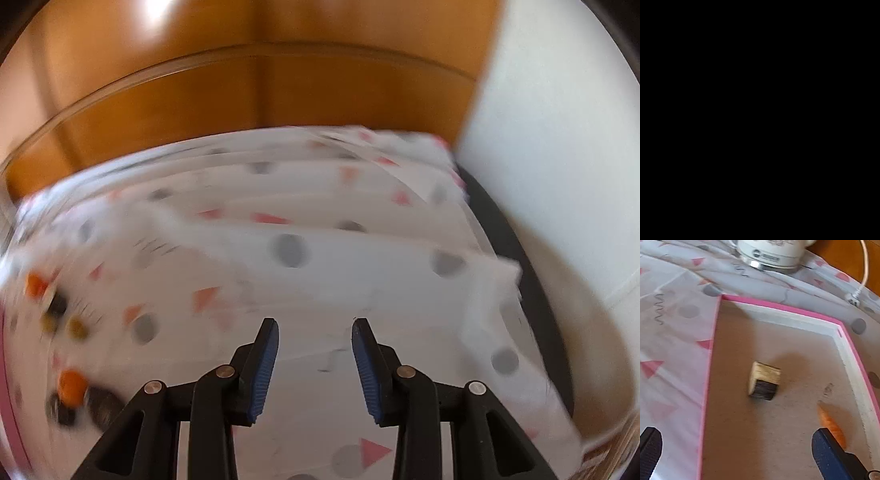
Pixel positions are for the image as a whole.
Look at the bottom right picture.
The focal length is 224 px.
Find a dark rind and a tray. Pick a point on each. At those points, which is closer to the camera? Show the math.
Dark rind: at (764, 383), depth ≈ 20.5 cm
Tray: at (805, 375), depth ≈ 26.0 cm
Compare the depths: 20.5 < 26.0
Closer: dark rind
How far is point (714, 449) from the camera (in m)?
0.18
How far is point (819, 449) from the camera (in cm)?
10.3
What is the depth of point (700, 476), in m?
0.14
